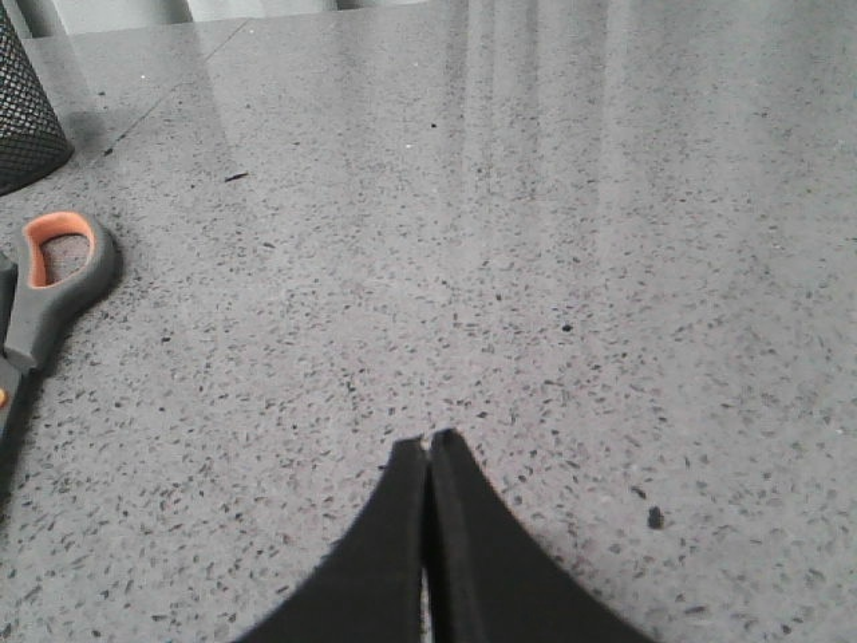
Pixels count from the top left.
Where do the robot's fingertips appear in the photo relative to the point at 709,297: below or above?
below

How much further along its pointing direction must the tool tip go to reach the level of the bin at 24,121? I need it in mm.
253 millimeters

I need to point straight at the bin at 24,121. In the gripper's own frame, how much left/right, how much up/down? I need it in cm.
20.5 centimeters to the left, 4.1 centimeters up

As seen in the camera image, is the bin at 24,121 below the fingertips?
no

